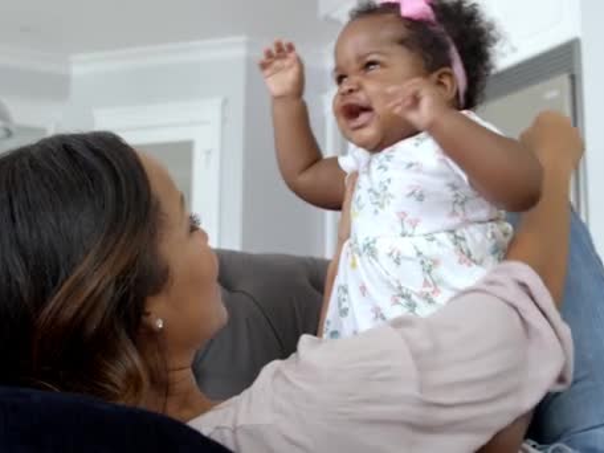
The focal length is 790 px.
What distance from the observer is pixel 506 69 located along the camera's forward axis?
290 cm

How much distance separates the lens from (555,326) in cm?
63

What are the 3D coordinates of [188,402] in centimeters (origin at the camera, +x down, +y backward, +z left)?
(17, -77, 11)

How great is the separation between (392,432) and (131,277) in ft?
0.78

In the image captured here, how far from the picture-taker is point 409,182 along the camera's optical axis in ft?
3.17

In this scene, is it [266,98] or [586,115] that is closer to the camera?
[586,115]

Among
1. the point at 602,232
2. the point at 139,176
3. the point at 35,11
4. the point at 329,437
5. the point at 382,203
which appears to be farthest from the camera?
the point at 35,11

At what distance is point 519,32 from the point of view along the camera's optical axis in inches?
111

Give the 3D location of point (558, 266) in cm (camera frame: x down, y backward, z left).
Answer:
(4, -75, -24)

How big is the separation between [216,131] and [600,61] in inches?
111

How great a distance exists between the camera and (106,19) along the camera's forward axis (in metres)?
4.56

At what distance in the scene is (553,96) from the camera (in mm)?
2673

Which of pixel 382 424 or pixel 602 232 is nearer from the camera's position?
pixel 382 424

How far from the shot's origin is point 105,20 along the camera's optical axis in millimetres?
4577

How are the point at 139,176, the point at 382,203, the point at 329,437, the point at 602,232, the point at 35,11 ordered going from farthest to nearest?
the point at 35,11
the point at 602,232
the point at 382,203
the point at 139,176
the point at 329,437

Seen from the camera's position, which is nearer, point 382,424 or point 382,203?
point 382,424

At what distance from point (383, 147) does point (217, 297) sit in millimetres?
383

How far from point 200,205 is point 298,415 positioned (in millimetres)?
4363

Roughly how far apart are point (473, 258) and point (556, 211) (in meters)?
0.15

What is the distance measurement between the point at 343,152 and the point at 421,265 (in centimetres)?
371

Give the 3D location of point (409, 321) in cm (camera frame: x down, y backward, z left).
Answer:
(7, -60, -8)

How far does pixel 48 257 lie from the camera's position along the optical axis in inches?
23.8

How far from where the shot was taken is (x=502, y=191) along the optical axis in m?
0.82
